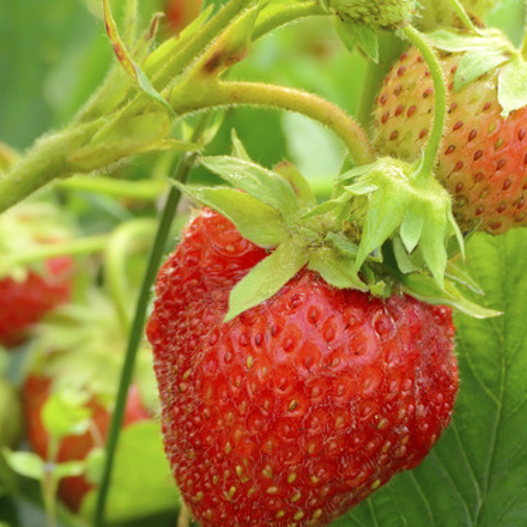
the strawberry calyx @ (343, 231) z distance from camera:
21 cm
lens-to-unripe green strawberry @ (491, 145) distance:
22 cm
